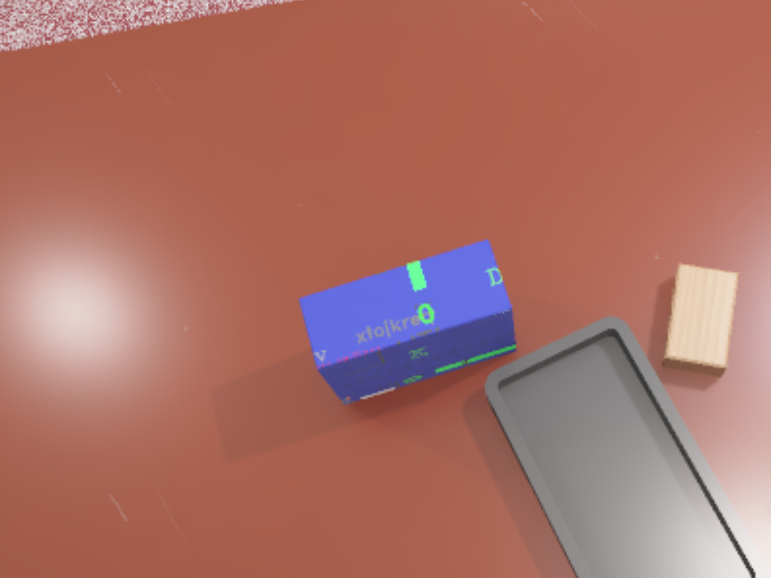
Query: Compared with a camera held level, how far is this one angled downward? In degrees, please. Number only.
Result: 69
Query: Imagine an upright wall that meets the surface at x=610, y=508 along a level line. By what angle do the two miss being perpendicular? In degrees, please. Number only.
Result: 0
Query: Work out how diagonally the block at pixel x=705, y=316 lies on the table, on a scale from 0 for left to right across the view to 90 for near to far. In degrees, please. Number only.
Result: 77
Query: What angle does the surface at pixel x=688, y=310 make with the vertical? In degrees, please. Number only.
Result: 90
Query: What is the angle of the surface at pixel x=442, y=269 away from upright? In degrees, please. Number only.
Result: 90
